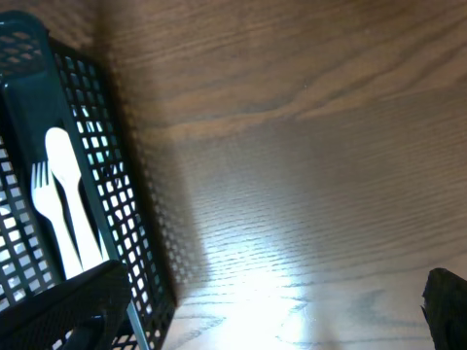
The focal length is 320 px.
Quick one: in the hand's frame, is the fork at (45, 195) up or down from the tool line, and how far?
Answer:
7.2 centimeters down
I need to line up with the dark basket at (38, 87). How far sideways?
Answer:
22.1 centimeters to the left
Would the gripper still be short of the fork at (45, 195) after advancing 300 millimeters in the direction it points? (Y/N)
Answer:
N
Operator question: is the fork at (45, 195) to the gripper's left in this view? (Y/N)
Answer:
Y
